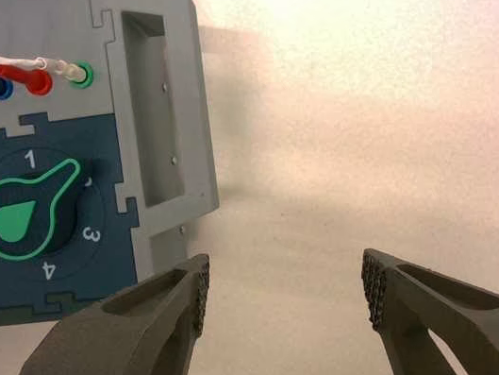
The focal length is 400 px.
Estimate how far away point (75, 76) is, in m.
0.205
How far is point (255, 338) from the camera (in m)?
0.308
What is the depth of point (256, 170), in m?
0.299
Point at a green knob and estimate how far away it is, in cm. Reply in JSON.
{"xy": [28, 214], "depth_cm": 19.9}
